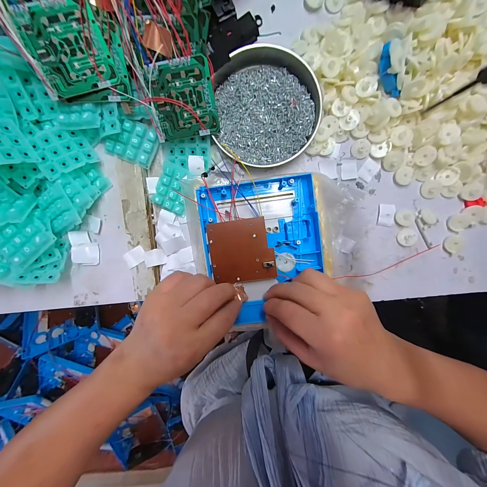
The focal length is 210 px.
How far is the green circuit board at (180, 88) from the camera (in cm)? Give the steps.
Edge pixels: (174, 58), (188, 137)
Real size ≈ 8.9 cm
Size in the image = √((188 - 174)² + (137 - 58)²) = 80 px
Distance from the camera = focal length × real size / size in the image = 210 × 8.9 / 80 = 23.4 cm
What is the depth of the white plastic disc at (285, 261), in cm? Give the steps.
Edge pixels: (275, 262), (296, 262)
Real size ≈ 2.4 cm
Size in the image = 296 - 275 = 21 px
Distance from the camera = focal length × real size / size in the image = 210 × 2.4 / 21 = 24.0 cm
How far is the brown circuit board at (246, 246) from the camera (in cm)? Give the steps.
Edge pixels: (210, 258), (273, 249)
Real size ≈ 7.5 cm
Size in the image = √((273 - 210)² + (258 - 249)²) = 64 px
Distance from the camera = focal length × real size / size in the image = 210 × 7.5 / 64 = 24.6 cm
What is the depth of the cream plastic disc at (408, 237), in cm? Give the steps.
Edge pixels: (396, 237), (417, 237)
Real size ≈ 2.9 cm
Size in the image = 417 - 396 = 21 px
Distance from the camera = focal length × real size / size in the image = 210 × 2.9 / 21 = 29.0 cm
